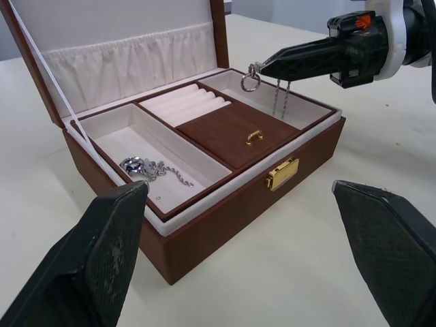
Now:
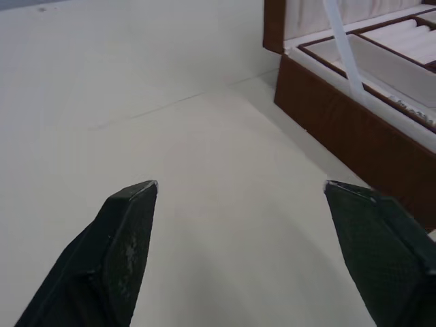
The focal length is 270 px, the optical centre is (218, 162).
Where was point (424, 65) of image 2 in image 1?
[174, 128]
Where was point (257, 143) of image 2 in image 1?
[44, 215]
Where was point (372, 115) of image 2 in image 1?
[110, 182]
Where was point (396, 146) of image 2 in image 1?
hidden
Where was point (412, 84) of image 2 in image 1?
[169, 144]
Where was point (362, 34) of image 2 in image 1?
[140, 102]
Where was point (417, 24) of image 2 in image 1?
[199, 88]
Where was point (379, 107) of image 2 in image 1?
[111, 174]
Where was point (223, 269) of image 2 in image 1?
out of view
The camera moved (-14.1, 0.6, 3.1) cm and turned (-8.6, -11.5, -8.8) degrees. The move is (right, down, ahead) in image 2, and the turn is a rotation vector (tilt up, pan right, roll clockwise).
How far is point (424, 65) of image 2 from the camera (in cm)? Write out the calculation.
In image 1: (174, 128)
Lens distortion: small
With the camera's turn undone = (174, 128) rotated by (8.6, 11.5, 8.8) degrees = (237, 84)
Shift in x = 237 - 424 = -187 px
Pixels from centre = 237 - 218 = 19 px
Depth = (focal length * move right - pixels from centre * move ahead) / shift = (270 * (-14.1) - 19 * 3.1) / (-187) = (-3807 - 58.9) / (-187) = -3865.9 / (-187) = 20.7 cm
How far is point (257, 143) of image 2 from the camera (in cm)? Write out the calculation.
In image 1: (44, 215)
Lens distortion: small
With the camera's turn undone = (44, 215) rotated by (8.6, 11.5, 8.8) degrees = (112, 150)
Shift in x = 112 - 257 = -145 px
Pixels from centre = 112 - 218 = -106 px
Depth = (focal length * move right - pixels from centre * move ahead) / shift = (270 * (-14.1) - (-106) * 3.1) / (-145) = (-3807 - (-328.6)) / (-145) = -3478.4 / (-145) = 24.0 cm
